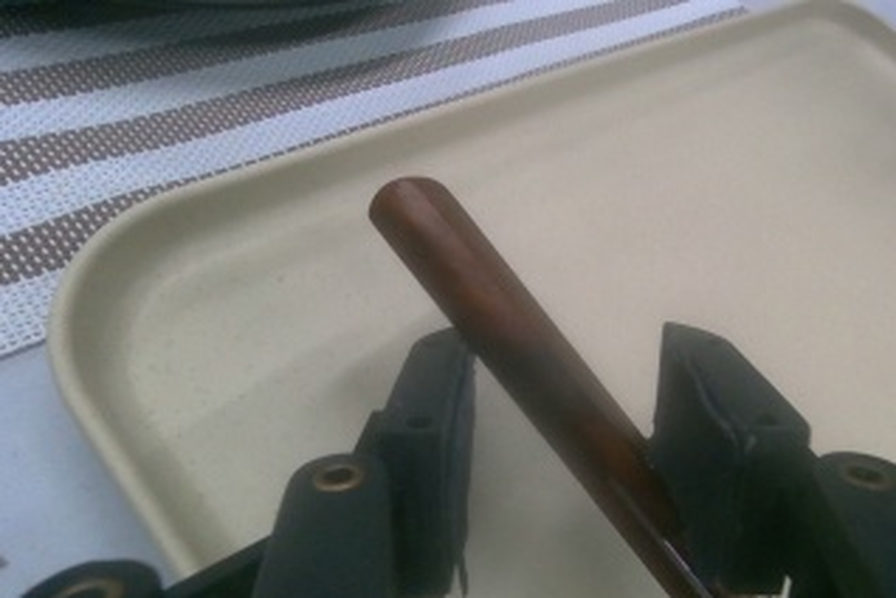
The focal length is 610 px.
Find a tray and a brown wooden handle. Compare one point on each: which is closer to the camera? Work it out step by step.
Tray: pixel (753, 181), depth ~ 21.3 cm
Brown wooden handle: pixel (435, 235), depth ~ 8.8 cm
Depths: 8.8 < 21.3
Closer to the camera: brown wooden handle
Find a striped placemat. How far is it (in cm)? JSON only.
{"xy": [91, 105], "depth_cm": 14.2}
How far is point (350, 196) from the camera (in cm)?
14.9
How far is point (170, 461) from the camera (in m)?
0.104
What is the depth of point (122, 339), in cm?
11.2
